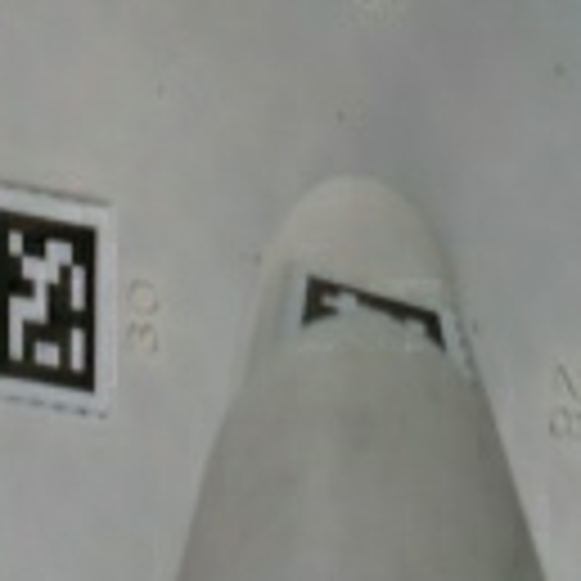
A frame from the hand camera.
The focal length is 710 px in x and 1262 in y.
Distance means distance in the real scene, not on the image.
* **dist pixel (560, 137) to pixel (452, 114):** 19 mm
* **dist pixel (331, 110) to pixel (51, 168):** 53 mm
* **dist pixel (42, 15) to pixel (51, 569):** 64 mm
* **camera depth of pixel (560, 137):** 128 mm
* **viewer distance to pixel (42, 15):** 133 mm
* **pixel (470, 20) camera distance:** 127 mm
* **pixel (331, 110) z-depth:** 132 mm
